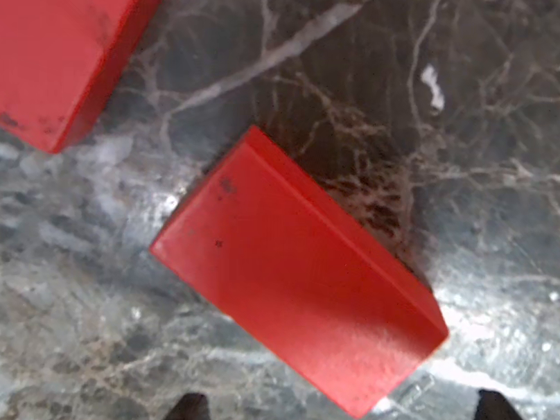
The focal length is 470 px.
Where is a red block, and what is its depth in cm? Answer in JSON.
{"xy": [260, 241], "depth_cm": 9.3}
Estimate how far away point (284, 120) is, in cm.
10.2
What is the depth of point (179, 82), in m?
0.10
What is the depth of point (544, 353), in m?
0.12
